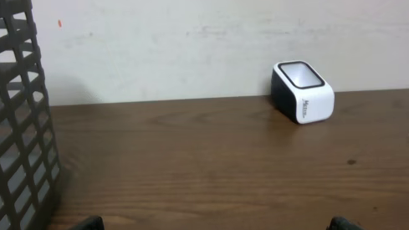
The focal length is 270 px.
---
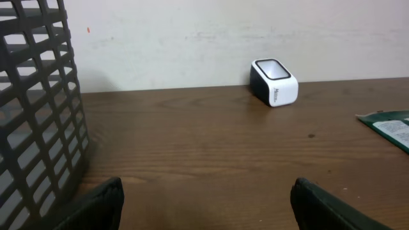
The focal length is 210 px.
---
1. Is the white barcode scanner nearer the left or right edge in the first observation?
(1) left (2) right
2
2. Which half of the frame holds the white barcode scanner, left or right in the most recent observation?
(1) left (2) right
2
